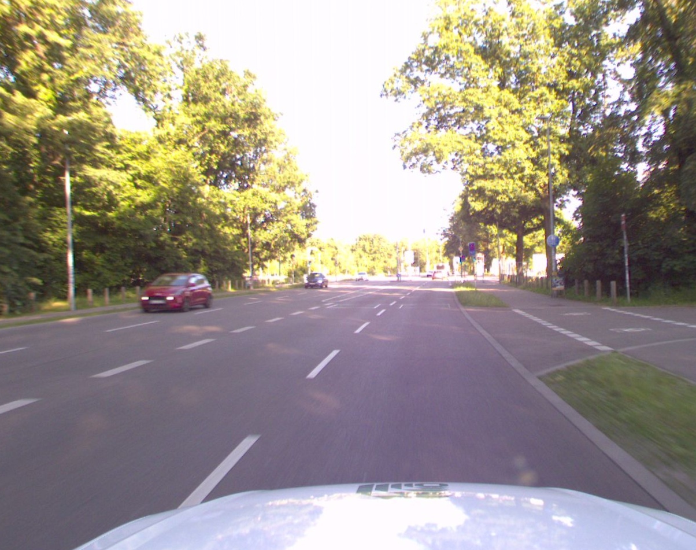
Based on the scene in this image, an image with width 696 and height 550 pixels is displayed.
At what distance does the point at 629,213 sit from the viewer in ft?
71.4

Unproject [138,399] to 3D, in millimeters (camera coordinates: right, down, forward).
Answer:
(-2490, 1475, 7036)

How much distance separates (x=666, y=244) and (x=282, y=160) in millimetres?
41810

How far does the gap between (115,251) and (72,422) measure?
103ft

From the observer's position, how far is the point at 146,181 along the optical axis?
3757cm

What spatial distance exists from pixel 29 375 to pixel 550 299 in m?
21.4

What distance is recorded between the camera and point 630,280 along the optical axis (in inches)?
855

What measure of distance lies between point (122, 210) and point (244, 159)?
26973 millimetres

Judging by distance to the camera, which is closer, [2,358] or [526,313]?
[2,358]

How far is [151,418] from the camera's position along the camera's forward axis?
20.1 feet

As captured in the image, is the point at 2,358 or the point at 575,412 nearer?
the point at 575,412

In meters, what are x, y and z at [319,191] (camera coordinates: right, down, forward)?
(-2.69, -8.73, 59.59)

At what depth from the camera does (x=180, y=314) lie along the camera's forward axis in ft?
67.9

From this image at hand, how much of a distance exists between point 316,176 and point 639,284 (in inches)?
1617

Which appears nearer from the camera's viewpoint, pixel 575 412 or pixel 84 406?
pixel 575 412

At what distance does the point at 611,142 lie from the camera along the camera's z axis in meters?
21.1

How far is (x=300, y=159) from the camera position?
59937 mm

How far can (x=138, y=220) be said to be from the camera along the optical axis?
37.6 m

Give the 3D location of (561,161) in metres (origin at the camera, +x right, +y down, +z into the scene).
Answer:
(15.90, -8.29, 40.15)

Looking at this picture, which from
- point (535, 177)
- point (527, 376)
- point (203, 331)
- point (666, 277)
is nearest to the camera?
point (527, 376)

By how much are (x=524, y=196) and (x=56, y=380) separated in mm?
35278

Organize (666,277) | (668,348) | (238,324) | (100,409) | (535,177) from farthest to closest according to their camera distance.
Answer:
(535,177), (666,277), (238,324), (668,348), (100,409)

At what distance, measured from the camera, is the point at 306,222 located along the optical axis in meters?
57.0
